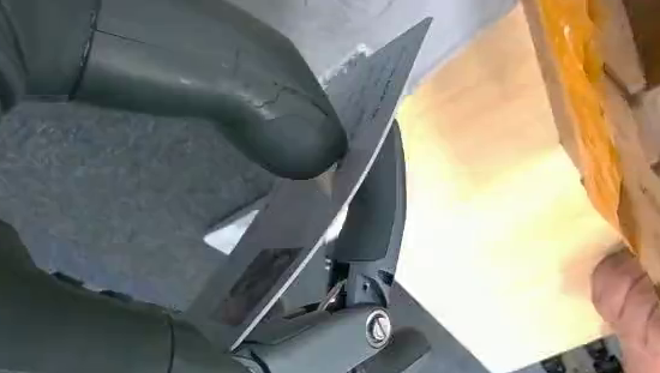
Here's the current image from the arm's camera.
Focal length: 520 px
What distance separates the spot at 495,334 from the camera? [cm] 48.0
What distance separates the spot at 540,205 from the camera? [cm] 33.3
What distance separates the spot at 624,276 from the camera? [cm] 38.5
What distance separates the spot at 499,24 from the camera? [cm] 22.3
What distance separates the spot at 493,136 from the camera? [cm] 27.5
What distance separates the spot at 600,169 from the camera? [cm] 21.7
